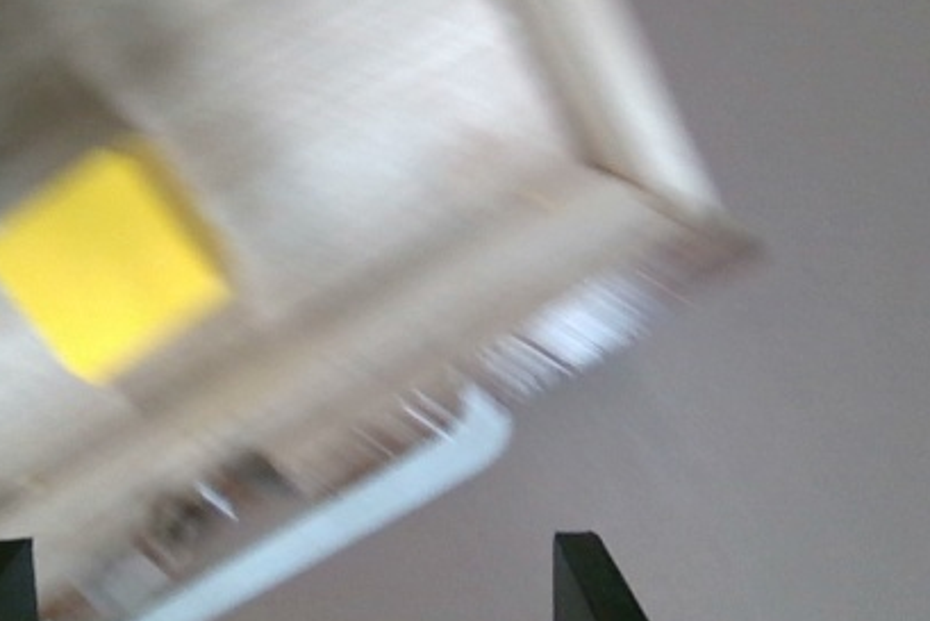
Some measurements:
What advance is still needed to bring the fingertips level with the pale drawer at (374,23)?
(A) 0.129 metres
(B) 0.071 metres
(A) 0.129 metres
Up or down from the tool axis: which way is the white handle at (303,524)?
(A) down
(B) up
(A) down
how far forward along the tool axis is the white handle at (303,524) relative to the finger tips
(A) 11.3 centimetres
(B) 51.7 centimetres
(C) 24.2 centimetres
(A) 11.3 centimetres
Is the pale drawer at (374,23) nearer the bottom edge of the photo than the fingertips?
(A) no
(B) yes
(A) no
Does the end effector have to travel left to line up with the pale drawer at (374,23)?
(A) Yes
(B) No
(B) No
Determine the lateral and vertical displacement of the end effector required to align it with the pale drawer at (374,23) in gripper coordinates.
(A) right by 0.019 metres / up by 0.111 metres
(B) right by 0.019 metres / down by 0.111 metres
(A) right by 0.019 metres / up by 0.111 metres
